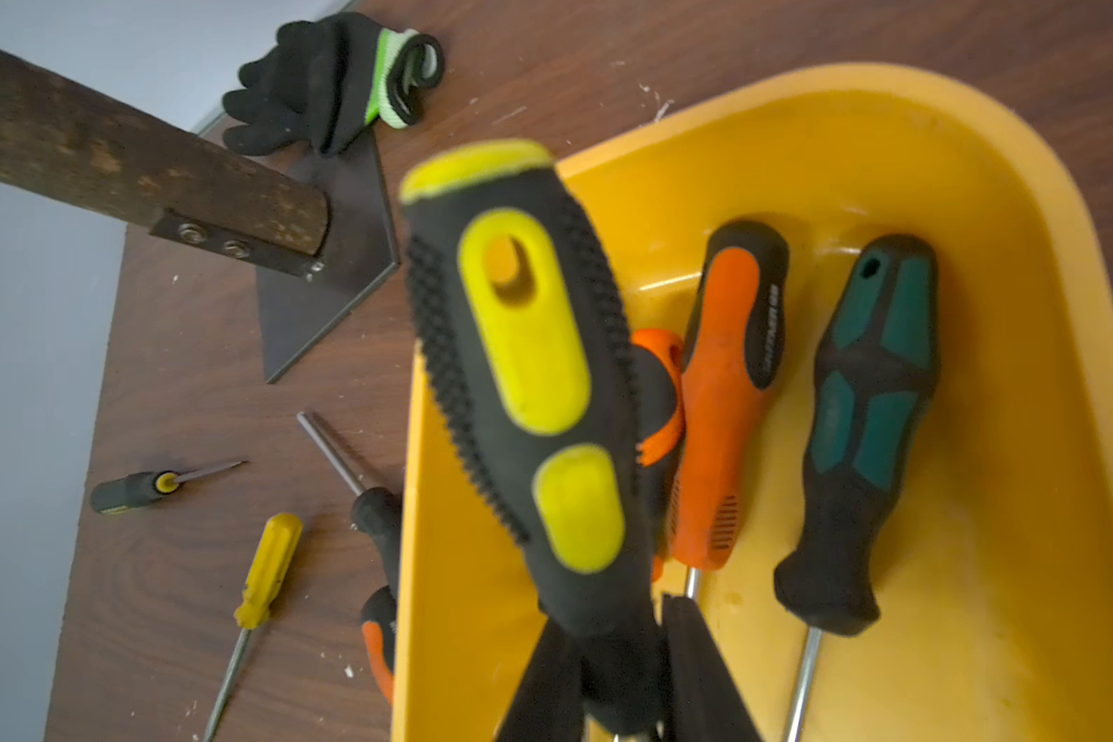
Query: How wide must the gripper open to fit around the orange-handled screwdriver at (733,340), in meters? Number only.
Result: 0.024
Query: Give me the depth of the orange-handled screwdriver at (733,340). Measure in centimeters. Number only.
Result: 13.7
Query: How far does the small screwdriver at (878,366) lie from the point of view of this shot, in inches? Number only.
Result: 4.7
